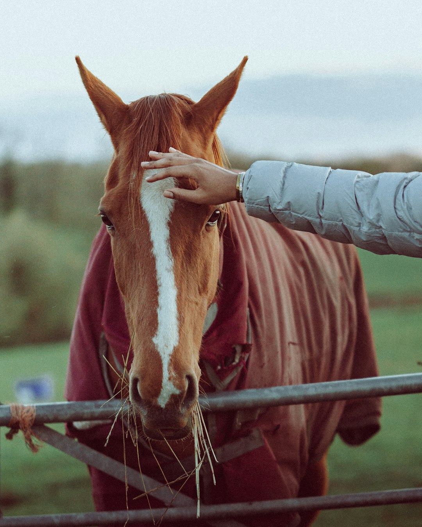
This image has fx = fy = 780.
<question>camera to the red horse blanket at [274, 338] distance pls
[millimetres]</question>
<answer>approximately 1950 millimetres</answer>
